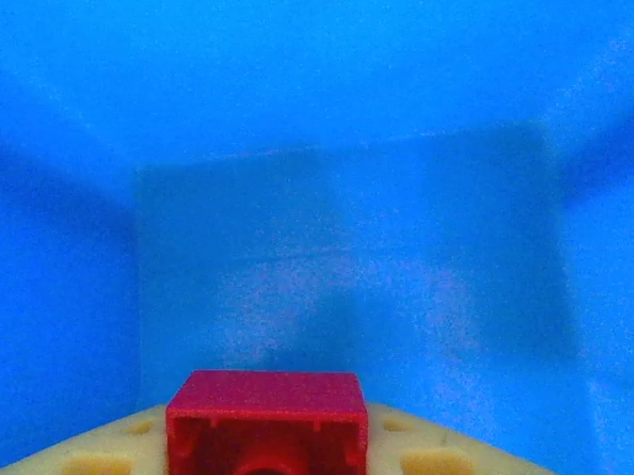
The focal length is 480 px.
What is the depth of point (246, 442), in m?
0.075
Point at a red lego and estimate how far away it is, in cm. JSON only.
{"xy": [267, 446], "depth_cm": 7.3}
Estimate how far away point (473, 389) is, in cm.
13.0
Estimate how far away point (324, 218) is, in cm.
14.4
